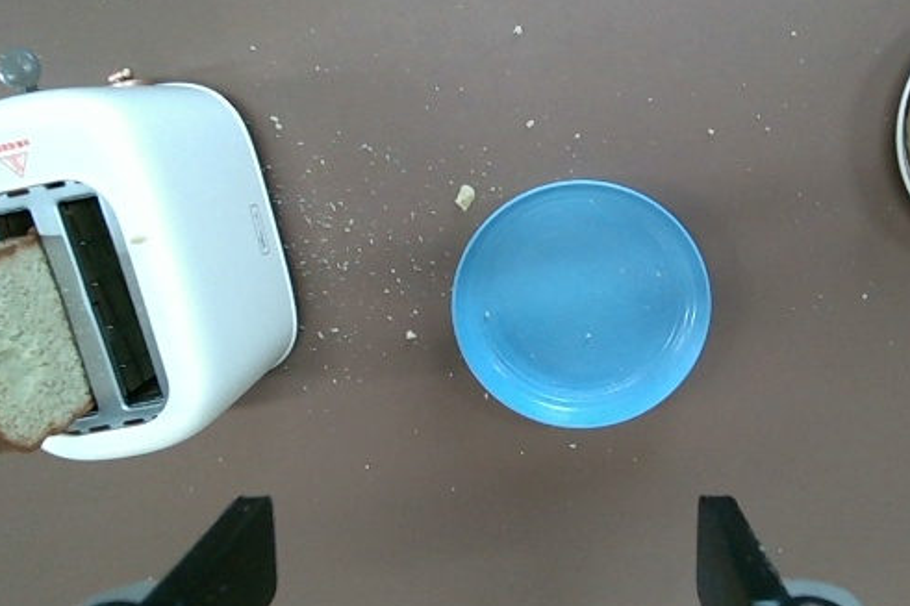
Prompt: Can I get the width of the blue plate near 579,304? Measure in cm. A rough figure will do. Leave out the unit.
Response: 20

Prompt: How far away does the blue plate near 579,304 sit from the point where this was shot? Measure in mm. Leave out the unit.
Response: 566

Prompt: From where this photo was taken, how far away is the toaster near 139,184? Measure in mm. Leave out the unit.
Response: 401

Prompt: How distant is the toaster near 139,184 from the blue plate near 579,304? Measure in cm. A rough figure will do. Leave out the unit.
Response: 32

